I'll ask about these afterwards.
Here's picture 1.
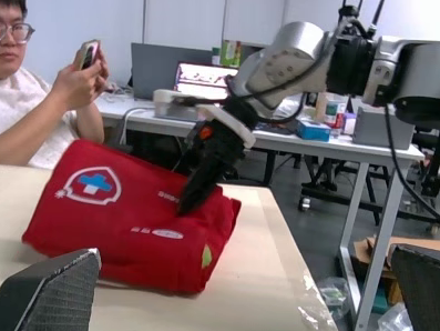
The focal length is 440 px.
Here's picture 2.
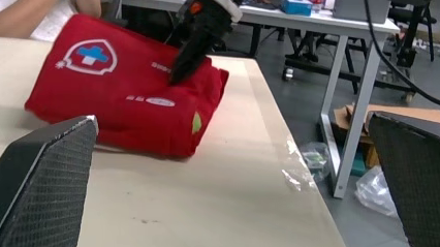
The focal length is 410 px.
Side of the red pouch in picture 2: left.
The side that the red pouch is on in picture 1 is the left.
